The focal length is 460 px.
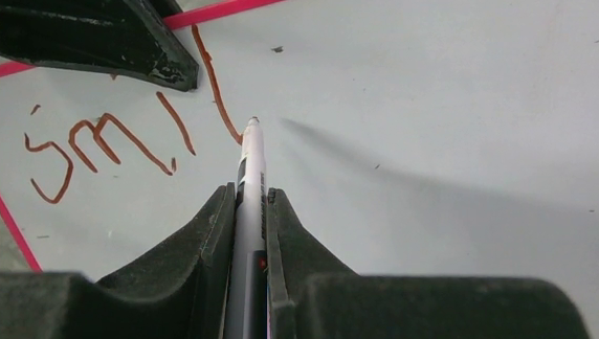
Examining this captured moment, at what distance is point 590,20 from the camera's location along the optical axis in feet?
0.540

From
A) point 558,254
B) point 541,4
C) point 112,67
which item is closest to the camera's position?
point 541,4

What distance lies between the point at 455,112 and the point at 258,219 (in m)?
0.103

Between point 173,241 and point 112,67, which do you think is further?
point 112,67

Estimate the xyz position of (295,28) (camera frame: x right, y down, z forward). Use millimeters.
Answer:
(-2, -58, 184)

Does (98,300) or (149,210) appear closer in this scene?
(98,300)

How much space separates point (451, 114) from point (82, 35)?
0.155 m

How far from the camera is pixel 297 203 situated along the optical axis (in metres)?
0.224

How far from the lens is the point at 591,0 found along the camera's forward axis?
0.162 metres

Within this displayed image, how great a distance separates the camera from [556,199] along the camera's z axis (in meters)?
0.198

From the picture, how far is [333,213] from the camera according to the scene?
223 millimetres

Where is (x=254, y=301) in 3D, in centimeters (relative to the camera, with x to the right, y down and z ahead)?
(-1.0, 2.8, 9.9)

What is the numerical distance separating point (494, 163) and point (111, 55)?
0.552ft

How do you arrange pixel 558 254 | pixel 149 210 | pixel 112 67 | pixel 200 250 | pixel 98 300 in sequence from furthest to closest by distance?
pixel 149 210 > pixel 558 254 > pixel 112 67 > pixel 200 250 > pixel 98 300

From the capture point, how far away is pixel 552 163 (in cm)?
19.1

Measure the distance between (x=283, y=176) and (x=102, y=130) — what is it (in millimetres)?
93

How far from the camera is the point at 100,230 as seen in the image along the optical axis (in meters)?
0.250

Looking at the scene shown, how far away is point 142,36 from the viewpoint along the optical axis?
179 millimetres

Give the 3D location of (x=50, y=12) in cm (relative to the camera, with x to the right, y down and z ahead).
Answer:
(-9.7, -6.1, 16.6)

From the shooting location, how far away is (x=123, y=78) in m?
0.205

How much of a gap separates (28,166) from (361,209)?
0.178 m

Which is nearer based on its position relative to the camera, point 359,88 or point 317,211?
point 359,88

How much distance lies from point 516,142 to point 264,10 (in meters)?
0.116
